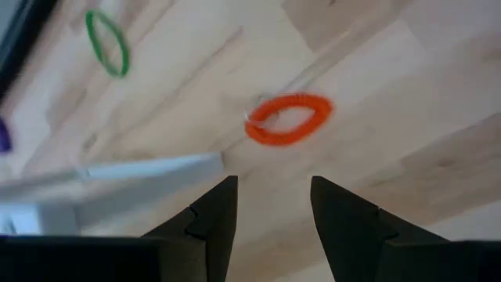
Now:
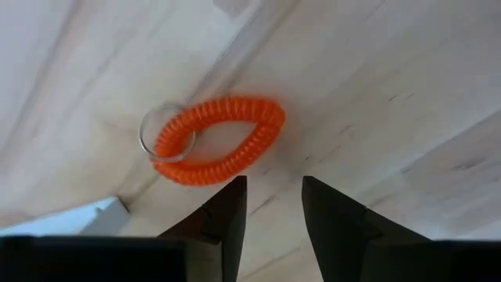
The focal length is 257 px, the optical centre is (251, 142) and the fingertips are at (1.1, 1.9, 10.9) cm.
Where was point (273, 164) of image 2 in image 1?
[318, 140]
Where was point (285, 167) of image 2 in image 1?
[325, 143]
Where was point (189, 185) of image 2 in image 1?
[265, 144]
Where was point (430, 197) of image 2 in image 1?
[421, 184]
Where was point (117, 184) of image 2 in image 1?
[220, 138]
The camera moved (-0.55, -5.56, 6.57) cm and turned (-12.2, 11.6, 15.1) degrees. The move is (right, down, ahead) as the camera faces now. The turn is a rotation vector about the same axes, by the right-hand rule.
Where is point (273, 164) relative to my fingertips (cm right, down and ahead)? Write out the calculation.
Same point in image 1: (318, 140)
Lens distortion: small
Corrected for the turn = (318, 140) rotated by (12.2, -11.6, -15.1) degrees = (256, 75)
Disparity in y = 75 − 164 = -89 px
Pixels from centre = 75 − 142 = -67 px
Depth = (focal length × move down − pixels from centre × move ahead) / disparity = (257 × (-5.56) − (-67) × 6.57) / (-89) = (-1428.92 − (-440.19)) / (-89) = -988.73 / (-89) = 11.1 cm
Right of the camera = (x − centre x) × depth / focal length = (273 − 251) × 11.1 / 257 = 1.0 cm
Down from the camera = (y − centre y) × depth / focal length = (164 − 142) × 11.1 / 257 = 1.0 cm
Offset = (right, down, depth) − fingertips = (1.0, 1.0, 11.1) − (1.1, 1.9, 10.9) = (-0.1, -0.9, 0.2) cm
Between the fingers? yes
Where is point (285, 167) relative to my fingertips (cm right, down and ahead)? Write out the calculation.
Same point in image 1: (325, 143)
Lens distortion: small
Corrected for the turn = (325, 143) rotated by (12.2, -11.6, -15.1) degrees = (263, 76)
Disparity in y = 76 − 167 = -91 px
Pixels from centre = 76 − 142 = -66 px
Depth = (focal length × move down − pixels from centre × move ahead) / disparity = (257 × (-5.56) − (-66) × 6.57) / (-91) = (-1428.92 − (-433.62)) / (-91) = -995.3 / (-91) = 10.9 cm
Right of the camera = (x − centre x) × depth / focal length = (285 − 251) × 10.9 / 257 = 1.4 cm
Down from the camera = (y − centre y) × depth / focal length = (167 − 142) × 10.9 / 257 = 1.1 cm
Offset = (right, down, depth) − fingertips = (1.4, 1.1, 10.9) − (1.1, 1.9, 10.9) = (0.3, -0.8, 0.0) cm
Between the fingers? yes
